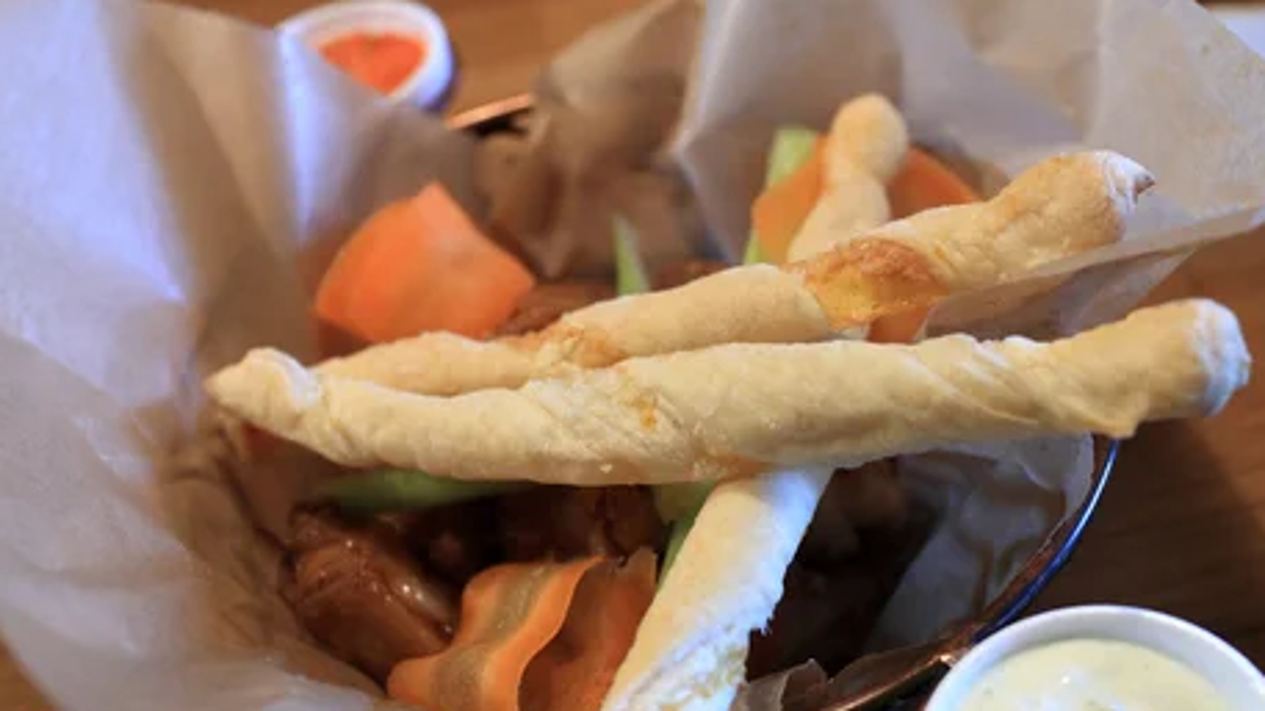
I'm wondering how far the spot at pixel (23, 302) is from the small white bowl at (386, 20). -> 19.3cm.
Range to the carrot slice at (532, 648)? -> 36.7cm.
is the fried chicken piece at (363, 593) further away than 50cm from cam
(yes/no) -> No.
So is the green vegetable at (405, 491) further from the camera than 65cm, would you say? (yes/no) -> No.
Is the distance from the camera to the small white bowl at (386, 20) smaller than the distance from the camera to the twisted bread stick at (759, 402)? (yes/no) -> No.
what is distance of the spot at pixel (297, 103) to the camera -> 46.1cm.
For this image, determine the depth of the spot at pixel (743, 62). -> 46.2cm.
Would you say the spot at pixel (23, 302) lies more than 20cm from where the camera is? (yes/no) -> Yes.
